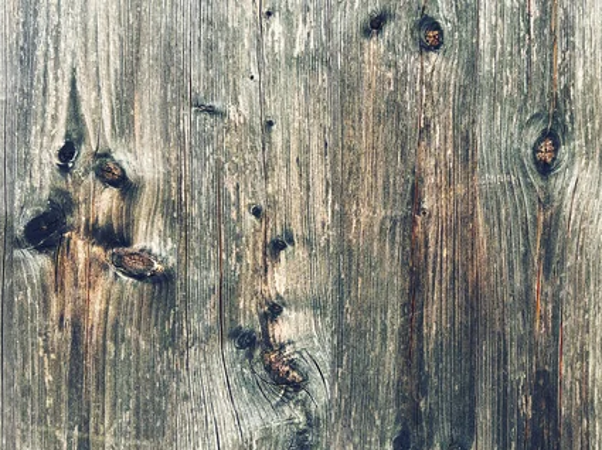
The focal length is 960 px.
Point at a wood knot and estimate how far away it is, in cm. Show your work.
Location: (136, 263)
Edge pixels: (109, 255), (165, 273)
Apparent size = √((165 − 109)² + (273 − 255)²) = 59 px
Physical size ≈ 4.9 cm
Distance from the camera = focal length × physical size ÷ apparent size = 960 × 4.9 ÷ 59 = 79.7 cm
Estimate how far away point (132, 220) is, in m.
0.804
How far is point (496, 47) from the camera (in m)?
0.806
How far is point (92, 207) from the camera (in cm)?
80.3
